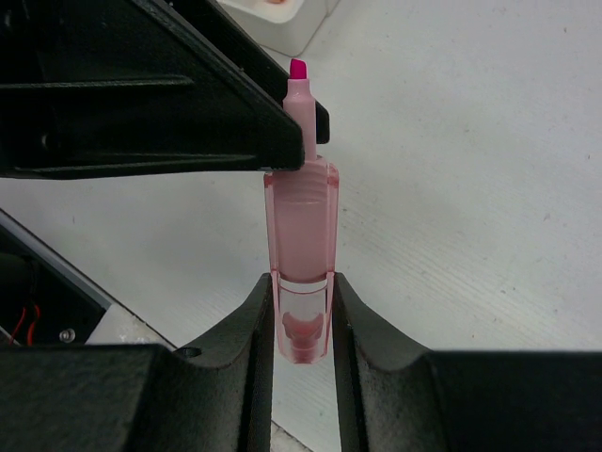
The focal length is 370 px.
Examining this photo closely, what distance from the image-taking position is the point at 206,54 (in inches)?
3.66

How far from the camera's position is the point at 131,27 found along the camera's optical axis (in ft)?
0.303

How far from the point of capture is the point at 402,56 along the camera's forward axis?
14.42 inches

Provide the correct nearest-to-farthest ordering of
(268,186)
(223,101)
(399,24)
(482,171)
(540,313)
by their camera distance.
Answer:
(223,101) → (268,186) → (540,313) → (482,171) → (399,24)

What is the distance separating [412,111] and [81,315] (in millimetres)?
368

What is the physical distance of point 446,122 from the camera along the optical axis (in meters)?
0.342

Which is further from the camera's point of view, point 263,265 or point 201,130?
point 263,265

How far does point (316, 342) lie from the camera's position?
0.481 feet

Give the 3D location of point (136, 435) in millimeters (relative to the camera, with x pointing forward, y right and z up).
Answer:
(35, -16, -19)

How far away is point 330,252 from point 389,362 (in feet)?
0.235

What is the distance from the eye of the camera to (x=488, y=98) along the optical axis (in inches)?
13.43

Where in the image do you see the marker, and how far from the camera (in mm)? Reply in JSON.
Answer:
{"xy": [301, 235], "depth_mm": 134}

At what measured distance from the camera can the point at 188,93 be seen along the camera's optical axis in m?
0.097

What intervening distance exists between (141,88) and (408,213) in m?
0.268

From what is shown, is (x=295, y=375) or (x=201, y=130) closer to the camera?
(x=201, y=130)

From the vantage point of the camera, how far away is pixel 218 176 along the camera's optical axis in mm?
368

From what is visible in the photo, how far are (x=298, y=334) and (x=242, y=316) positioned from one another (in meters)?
0.048

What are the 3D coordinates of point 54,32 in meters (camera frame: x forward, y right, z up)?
(0.096, -0.067, 0.052)
